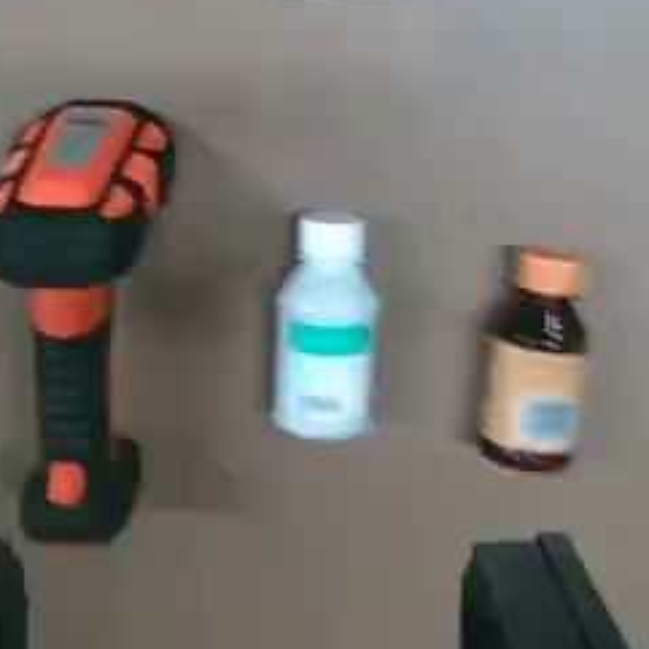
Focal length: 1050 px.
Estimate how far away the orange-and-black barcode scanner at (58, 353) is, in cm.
47.1
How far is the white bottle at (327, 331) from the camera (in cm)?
48.0
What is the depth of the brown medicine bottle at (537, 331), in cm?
48.0
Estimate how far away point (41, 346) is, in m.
0.445
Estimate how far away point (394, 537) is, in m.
0.533
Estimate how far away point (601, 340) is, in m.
0.505
